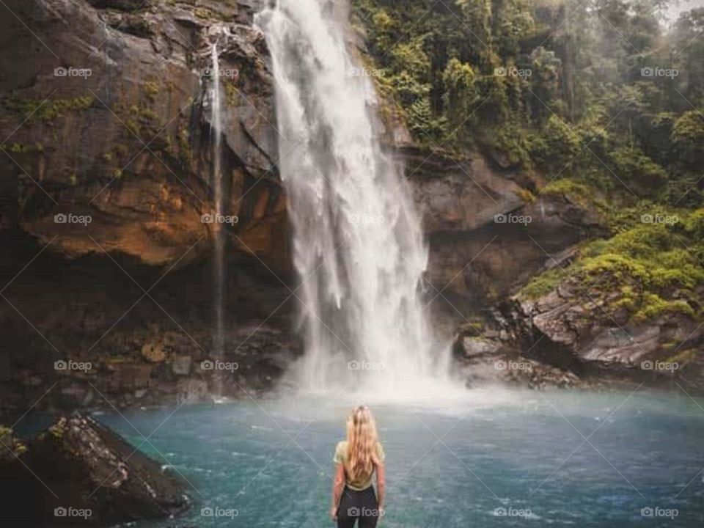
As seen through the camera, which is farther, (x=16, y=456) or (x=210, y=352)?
(x=210, y=352)

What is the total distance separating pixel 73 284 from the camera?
19.4m

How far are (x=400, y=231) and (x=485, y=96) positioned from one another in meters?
6.20

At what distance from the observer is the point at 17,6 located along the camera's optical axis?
1636 centimetres

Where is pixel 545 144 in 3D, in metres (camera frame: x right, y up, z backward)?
(7.31, 4.52, -24.95)

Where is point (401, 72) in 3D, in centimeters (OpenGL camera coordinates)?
(178, 689, -2381)

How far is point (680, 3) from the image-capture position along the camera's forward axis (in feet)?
99.8

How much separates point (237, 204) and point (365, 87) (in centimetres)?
649

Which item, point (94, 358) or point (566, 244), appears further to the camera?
point (566, 244)

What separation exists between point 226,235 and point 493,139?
34.3 ft

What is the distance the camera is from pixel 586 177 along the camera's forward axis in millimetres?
25250

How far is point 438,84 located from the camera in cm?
2392

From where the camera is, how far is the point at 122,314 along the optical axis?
2019 centimetres

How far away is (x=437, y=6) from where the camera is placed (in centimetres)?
2519

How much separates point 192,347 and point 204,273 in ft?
7.74

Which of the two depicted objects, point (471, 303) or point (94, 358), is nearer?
point (94, 358)

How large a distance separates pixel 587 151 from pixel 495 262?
5.95 m

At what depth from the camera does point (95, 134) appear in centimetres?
1705

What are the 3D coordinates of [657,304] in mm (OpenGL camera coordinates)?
(9921, -1322, -21516)

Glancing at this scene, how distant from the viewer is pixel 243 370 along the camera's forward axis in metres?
21.1

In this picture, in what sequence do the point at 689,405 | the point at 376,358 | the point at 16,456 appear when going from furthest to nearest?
the point at 376,358 > the point at 689,405 > the point at 16,456

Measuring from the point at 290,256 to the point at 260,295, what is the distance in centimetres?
203

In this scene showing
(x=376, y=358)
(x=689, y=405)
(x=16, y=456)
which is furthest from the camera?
(x=376, y=358)
